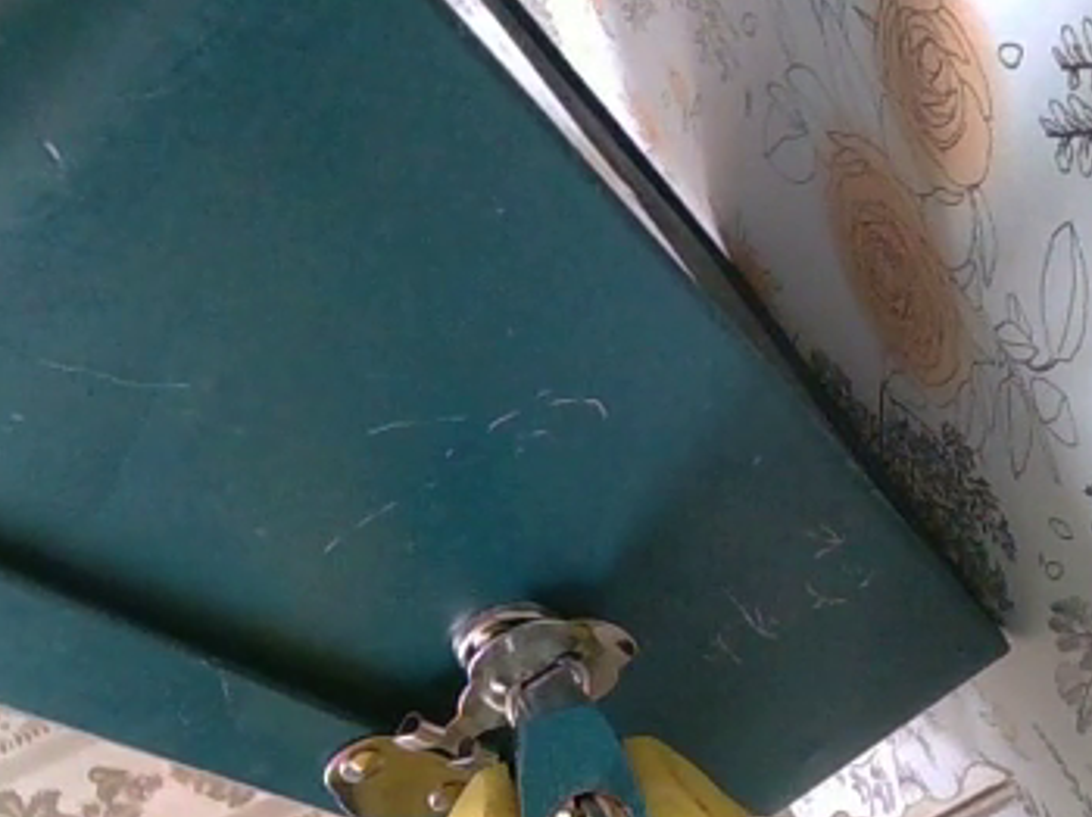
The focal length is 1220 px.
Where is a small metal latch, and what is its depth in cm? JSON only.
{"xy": [531, 659], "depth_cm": 13.2}
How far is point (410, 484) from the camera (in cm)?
11.3
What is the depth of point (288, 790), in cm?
13.5
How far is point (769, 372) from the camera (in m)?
0.12
